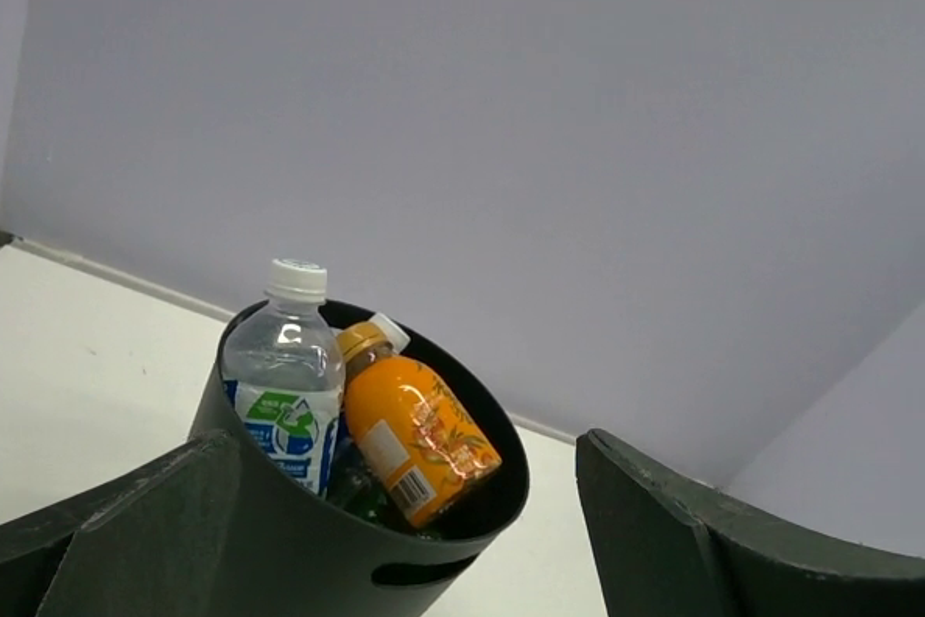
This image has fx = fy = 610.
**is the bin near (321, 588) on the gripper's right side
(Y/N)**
N

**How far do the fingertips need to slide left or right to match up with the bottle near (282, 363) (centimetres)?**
6.8 centimetres to the left, roughly.

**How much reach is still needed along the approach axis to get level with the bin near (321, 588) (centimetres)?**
2.3 centimetres.

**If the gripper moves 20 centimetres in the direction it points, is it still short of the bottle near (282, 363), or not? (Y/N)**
N

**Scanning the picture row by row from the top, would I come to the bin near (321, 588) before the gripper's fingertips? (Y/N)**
N.

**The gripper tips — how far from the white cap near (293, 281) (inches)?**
Distance is 7.1 inches.

